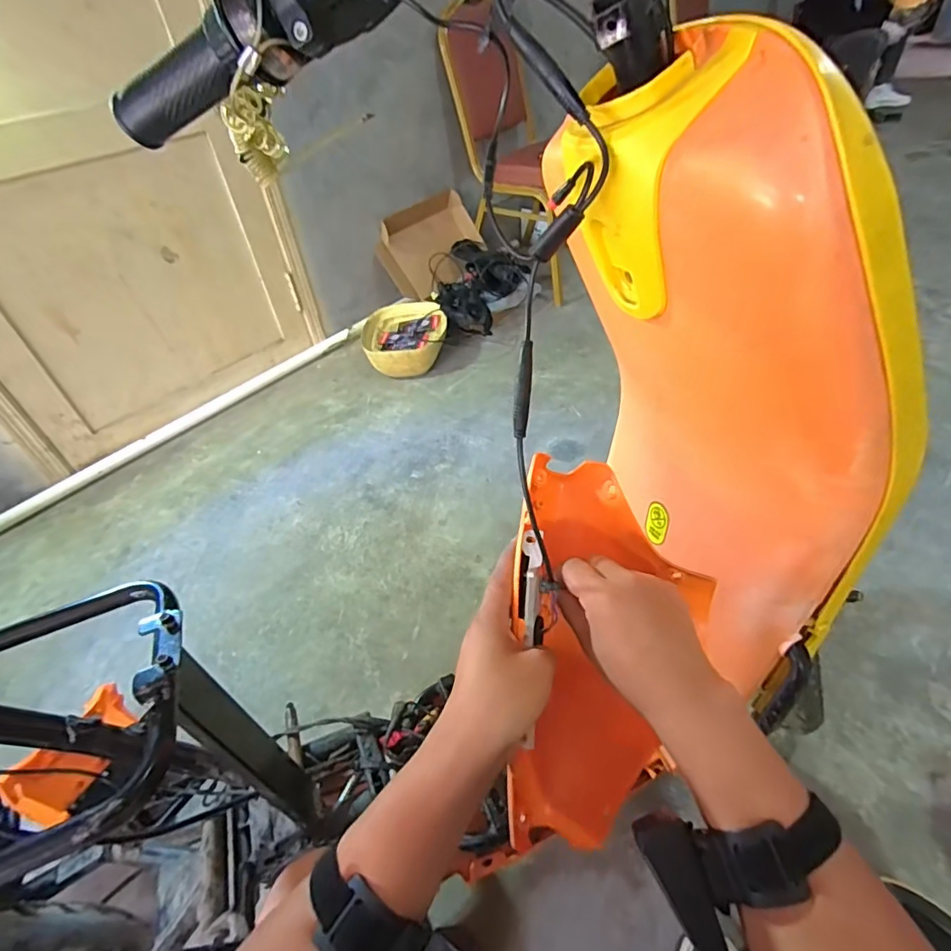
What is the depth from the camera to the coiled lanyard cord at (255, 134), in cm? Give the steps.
Edges: (246, 82), (264, 185)
Real size parallel to the image plane ≈ 8.3 cm
Size in the image = √((264 - 246)² + (185 - 82)²) = 105 px
Focal length ≈ 520 px
Distance from the camera = focal length · real size / size in the image = 520 · 8.3 / 105 = 41.1 cm
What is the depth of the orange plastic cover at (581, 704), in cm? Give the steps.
Edges: (606, 465), (559, 833)
Real size parallel to the image plane ≈ 29.8 cm
Size in the image = √((606 - 559)² + (833 - 465)²) = 371 px
Distance from the camera = focal length · real size / size in the image = 520 · 29.8 / 371 = 41.8 cm
